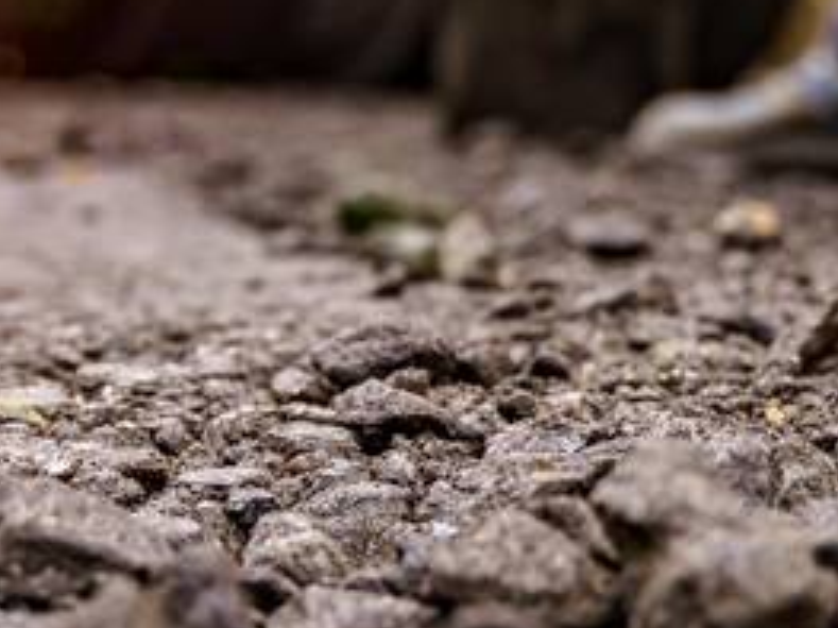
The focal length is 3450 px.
The straight-line distance between the shovel blade near (562, 39) and the grey work boot near (820, 129) is 1 foot.
